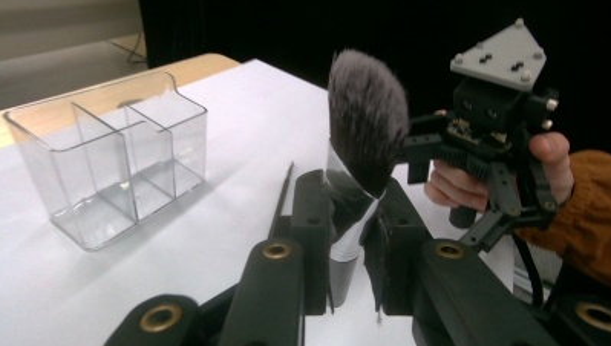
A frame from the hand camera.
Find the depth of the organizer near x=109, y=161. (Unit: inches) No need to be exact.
9 in.
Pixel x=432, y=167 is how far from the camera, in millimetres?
445 mm.
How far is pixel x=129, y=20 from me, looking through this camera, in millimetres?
1531 mm.
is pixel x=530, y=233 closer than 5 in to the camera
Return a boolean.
False
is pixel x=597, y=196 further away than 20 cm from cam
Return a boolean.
True
